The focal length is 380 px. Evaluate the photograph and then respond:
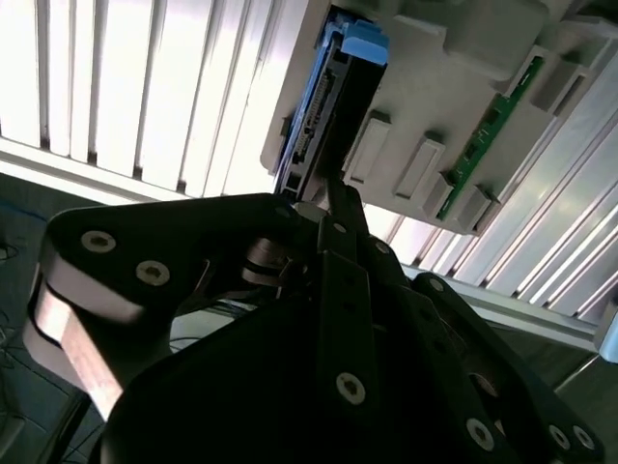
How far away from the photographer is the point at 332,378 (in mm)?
66

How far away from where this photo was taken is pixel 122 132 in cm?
32.0

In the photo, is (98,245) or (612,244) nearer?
(98,245)

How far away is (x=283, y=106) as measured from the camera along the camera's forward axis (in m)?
0.30

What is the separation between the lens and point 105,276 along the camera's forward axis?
69mm

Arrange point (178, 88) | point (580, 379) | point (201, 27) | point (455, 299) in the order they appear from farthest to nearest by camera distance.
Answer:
point (580, 379)
point (178, 88)
point (201, 27)
point (455, 299)

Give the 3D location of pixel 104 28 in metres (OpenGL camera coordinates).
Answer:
(-0.149, 0.147, -0.277)

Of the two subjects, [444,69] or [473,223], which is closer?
[444,69]

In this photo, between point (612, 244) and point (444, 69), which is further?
point (612, 244)

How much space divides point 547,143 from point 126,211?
335 mm

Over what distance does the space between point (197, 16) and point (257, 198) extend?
0.22 meters

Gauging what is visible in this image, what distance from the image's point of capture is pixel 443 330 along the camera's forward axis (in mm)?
92

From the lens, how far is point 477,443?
6.5cm

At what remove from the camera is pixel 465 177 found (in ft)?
0.97

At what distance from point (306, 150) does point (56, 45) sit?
247mm

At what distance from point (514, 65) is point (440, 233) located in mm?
230

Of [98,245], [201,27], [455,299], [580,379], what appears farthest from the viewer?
[580,379]

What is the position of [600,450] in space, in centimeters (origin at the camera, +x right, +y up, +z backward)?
(6.4, -4.8, -8.3)

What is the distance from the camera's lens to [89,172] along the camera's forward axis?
340 mm

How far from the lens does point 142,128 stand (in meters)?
0.32

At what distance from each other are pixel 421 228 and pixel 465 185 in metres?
0.07

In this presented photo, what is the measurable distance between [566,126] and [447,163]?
97 mm

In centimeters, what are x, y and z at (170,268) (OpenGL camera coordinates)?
(-2.8, -0.8, -7.8)
